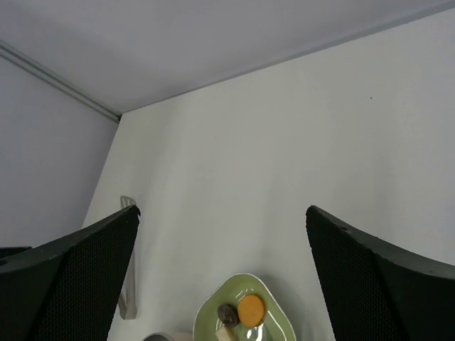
The distance from the camera to the pale green dish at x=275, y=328 comes out to 37cm.
Measured against the claw, the pale green dish lies right.
